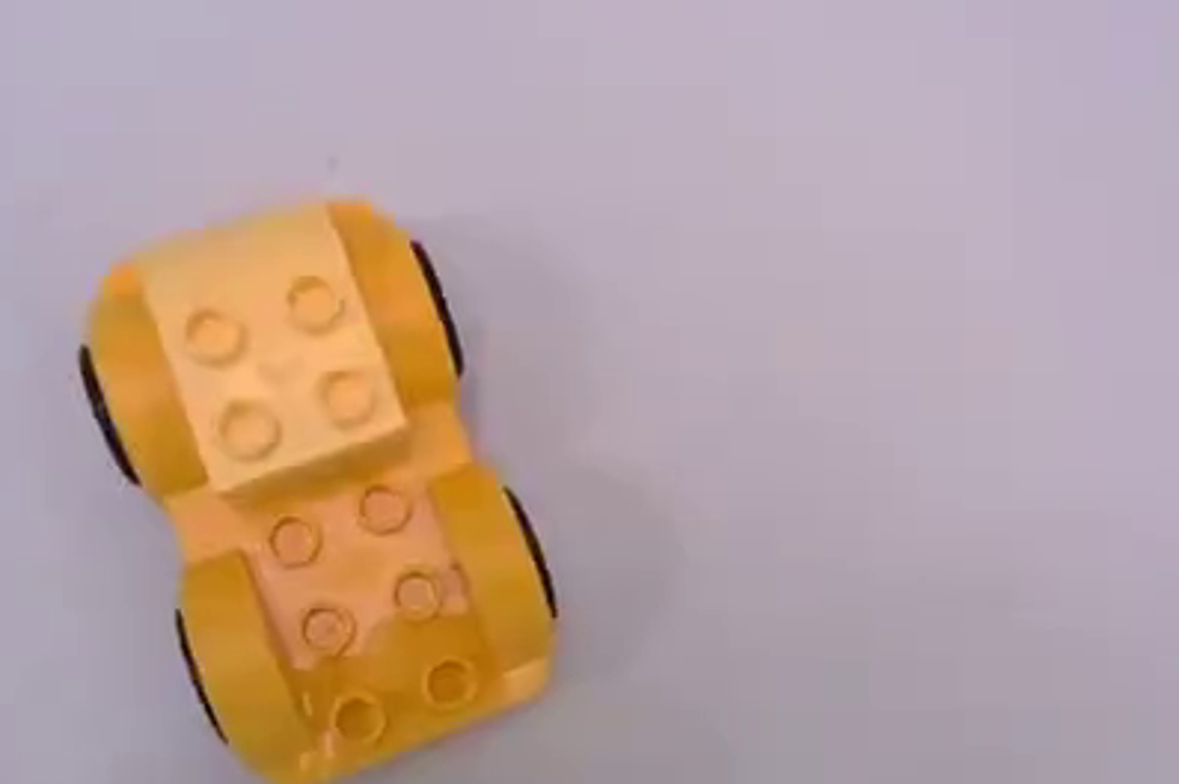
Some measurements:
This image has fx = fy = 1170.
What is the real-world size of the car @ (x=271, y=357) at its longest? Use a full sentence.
Based on the photo, the length of the car @ (x=271, y=357) is estimated at 0.092 meters.
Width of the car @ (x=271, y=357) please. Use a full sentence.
The car @ (x=271, y=357) measures 0.051 meters across.
